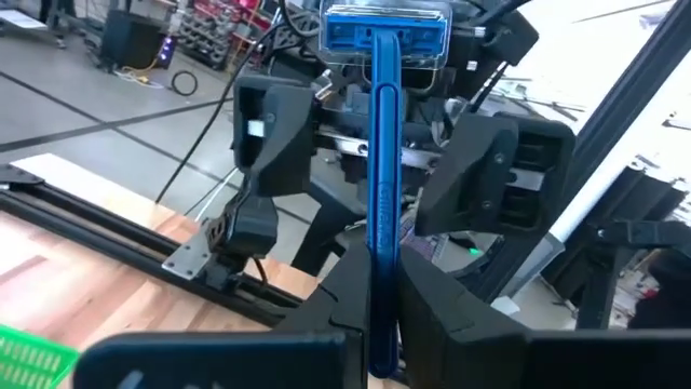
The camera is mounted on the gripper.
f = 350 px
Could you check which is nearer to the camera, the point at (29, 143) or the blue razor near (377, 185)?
the blue razor near (377, 185)

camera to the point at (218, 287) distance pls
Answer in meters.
0.543 m

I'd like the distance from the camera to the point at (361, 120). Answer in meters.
0.205 m

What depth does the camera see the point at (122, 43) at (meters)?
3.036 m

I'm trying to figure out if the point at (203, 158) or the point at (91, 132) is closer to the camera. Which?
the point at (91, 132)

